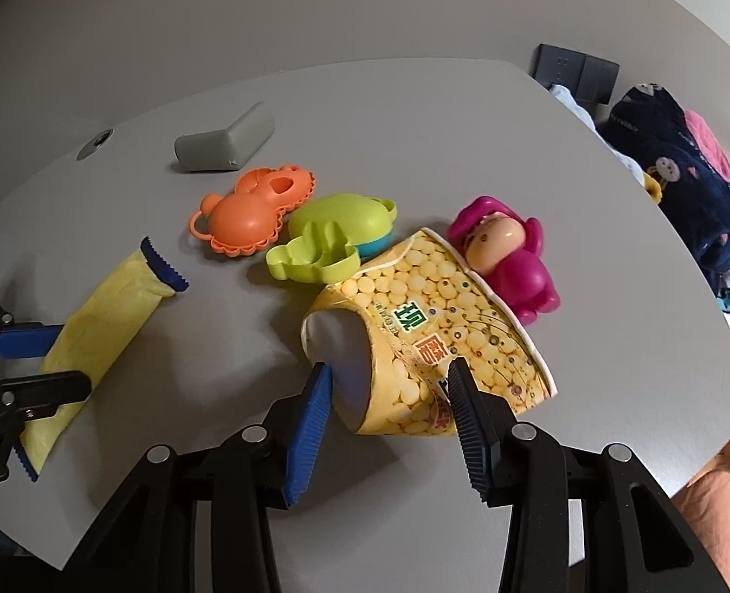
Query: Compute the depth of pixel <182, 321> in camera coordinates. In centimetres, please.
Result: 16.4 cm
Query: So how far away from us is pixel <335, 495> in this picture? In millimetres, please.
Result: 119 mm
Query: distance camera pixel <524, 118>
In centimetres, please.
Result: 25.7 cm
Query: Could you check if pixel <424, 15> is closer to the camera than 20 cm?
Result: no
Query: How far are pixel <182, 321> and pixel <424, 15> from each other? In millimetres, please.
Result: 411 mm
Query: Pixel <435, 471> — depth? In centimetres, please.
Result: 12.2 cm
